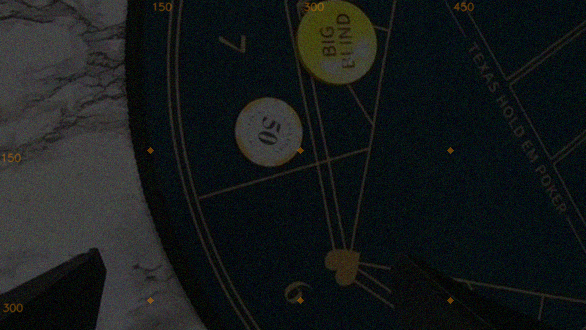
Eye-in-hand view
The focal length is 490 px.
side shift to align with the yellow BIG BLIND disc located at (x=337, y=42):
Right 0.049 m
